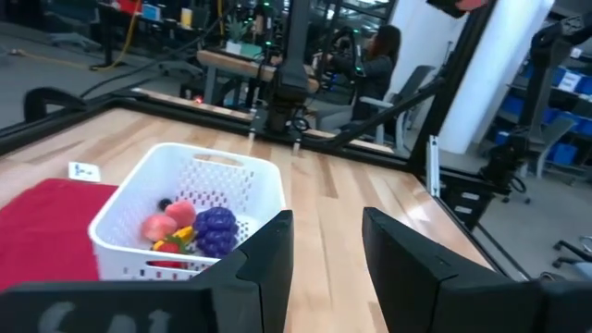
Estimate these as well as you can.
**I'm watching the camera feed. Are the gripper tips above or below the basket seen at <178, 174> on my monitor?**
below

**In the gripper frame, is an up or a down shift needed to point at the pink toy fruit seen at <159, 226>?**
down

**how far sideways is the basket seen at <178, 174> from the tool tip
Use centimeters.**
left 17.2 centimeters

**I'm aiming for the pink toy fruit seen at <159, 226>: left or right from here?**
left

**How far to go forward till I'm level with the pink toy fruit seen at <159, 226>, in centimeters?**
18.7 centimeters

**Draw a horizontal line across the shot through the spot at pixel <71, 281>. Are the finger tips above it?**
yes

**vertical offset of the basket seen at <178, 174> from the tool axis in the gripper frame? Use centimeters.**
down 8.6 centimeters

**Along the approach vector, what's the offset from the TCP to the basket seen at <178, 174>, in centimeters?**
27.4 centimeters

